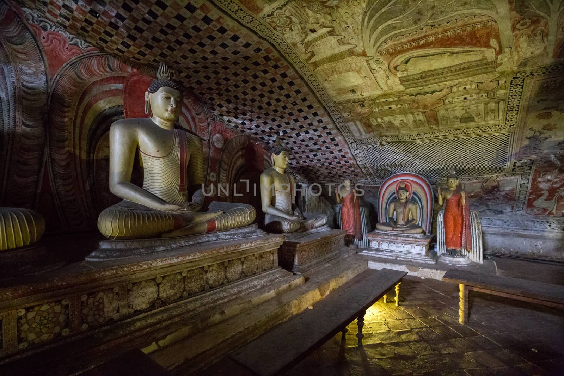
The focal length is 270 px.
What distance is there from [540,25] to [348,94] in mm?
2106

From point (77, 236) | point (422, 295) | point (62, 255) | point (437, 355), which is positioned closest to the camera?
point (62, 255)

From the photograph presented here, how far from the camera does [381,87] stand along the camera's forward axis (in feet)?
12.7

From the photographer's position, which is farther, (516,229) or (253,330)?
(516,229)

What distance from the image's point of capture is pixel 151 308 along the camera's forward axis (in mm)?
1836

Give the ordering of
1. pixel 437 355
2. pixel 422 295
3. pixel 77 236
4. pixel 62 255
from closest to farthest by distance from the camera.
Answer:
pixel 62 255 < pixel 437 355 < pixel 77 236 < pixel 422 295

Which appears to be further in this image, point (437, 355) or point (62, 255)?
point (437, 355)

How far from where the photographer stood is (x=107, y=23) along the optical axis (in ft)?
9.18

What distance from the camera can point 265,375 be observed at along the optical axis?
141 cm

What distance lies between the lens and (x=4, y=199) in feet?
8.12

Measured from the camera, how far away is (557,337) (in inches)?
102

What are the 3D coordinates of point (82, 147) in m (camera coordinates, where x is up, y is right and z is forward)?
(0.45, -2.18, 2.99)

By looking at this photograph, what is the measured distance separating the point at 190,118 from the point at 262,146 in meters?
1.66

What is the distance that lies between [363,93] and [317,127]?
1.01 m

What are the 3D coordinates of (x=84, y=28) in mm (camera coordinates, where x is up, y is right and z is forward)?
(1631, -2022, 2797)

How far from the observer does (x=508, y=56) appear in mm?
3133

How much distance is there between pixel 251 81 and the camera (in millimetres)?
3949

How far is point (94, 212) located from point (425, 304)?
4.06 m

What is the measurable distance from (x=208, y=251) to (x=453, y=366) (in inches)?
84.5

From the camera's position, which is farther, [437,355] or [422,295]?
[422,295]

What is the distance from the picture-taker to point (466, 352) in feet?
7.77

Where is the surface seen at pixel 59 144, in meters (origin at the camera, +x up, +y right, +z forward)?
(0.44, -2.26, 2.78)

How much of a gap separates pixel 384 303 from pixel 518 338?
127cm
